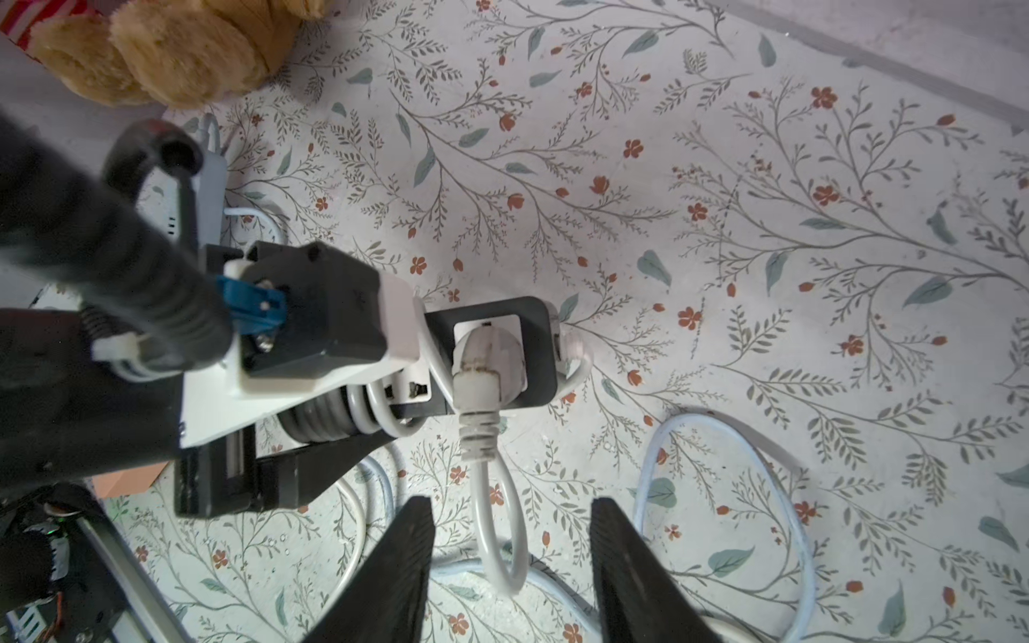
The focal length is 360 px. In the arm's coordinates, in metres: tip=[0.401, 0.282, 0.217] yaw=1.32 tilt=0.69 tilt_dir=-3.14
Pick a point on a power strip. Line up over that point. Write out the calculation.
Power strip: at (535, 334)
Where the gripper would land: (563, 435)
Gap right in the picture ≈ -0.002 m
Gap up in the picture ≈ 0.055 m
Picture right, in the arm's axes = (cos(yaw), sin(yaw)) = (cos(1.32), sin(1.32)) = (0.248, 0.969)
Picture up, in the arm's axes = (-sin(yaw), cos(yaw)) = (-0.969, 0.248)
Move = gap right * picture right + gap up * picture up = -0.002 * (0.248, 0.969) + 0.055 * (-0.969, 0.248) = (-0.054, 0.012) m
Goal = tip + move = (0.401, 0.282) + (-0.054, 0.012) = (0.347, 0.294) m
Distance to move = sqrt((-0.054)^2 + 0.012^2) = 0.055 m
Already lined up (within 0.02 m)? 0.055 >= 0.02, so no
